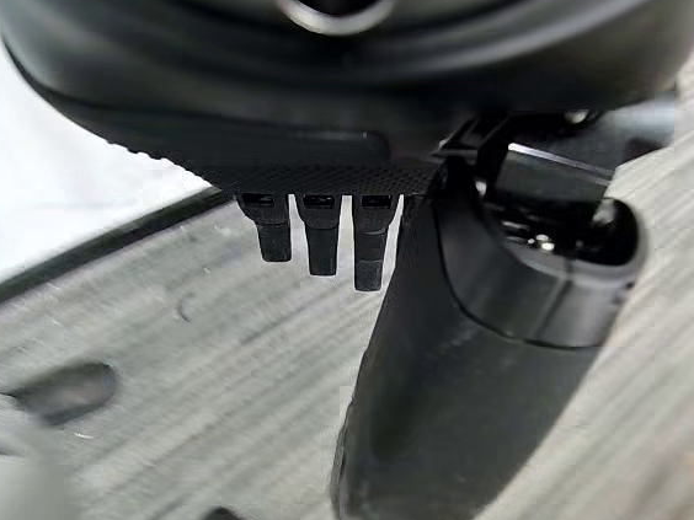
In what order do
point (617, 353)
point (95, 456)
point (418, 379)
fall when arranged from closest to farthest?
point (418, 379) < point (95, 456) < point (617, 353)

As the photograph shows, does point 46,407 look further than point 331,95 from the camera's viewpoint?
Yes

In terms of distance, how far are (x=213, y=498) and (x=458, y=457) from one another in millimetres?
576

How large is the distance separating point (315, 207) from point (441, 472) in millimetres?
87

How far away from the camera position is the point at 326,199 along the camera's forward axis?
0.404ft

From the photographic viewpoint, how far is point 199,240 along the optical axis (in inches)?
23.10

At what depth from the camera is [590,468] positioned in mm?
626

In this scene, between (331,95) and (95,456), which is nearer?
(331,95)

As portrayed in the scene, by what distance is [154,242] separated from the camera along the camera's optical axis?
57.7cm

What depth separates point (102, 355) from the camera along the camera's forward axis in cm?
53.3

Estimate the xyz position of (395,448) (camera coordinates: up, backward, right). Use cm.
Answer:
(-3.8, -7.4, 1.0)

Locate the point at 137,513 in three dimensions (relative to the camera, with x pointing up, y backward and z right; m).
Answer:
(-0.337, -0.502, -0.279)

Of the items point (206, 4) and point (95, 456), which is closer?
point (206, 4)

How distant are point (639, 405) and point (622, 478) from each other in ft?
0.436

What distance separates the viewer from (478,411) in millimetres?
63

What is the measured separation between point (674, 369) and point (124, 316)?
96.8 cm

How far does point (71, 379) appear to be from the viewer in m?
0.520

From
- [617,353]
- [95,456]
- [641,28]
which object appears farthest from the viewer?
[617,353]

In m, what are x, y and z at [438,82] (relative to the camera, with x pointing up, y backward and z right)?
(0.022, -0.047, 0.012)

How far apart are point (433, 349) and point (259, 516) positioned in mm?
595

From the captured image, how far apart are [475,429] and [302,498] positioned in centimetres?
57.7

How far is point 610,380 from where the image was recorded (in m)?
0.667

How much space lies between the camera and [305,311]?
0.589m
